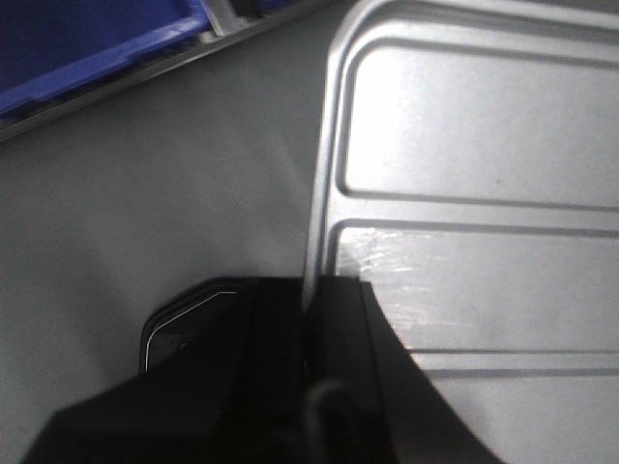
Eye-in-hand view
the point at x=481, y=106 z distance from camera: 0.136 m
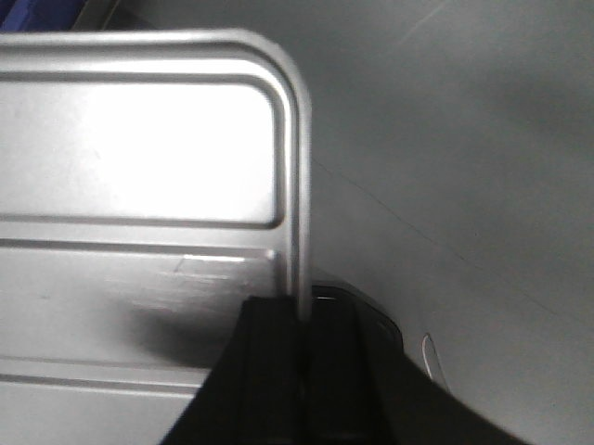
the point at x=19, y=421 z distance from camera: 0.141 m
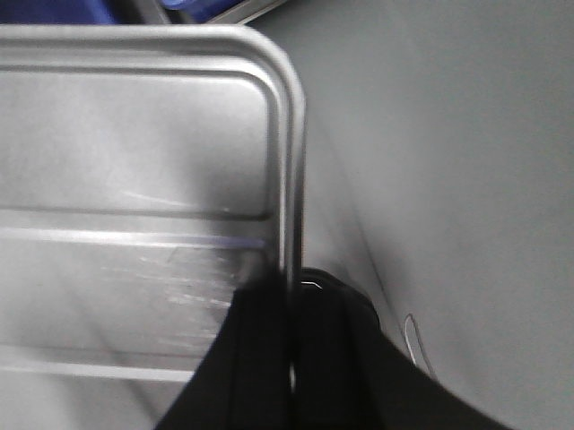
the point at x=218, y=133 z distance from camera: 0.116 m
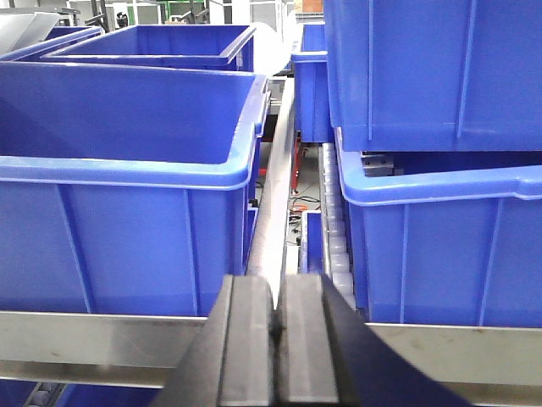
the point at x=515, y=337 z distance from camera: 0.371 m
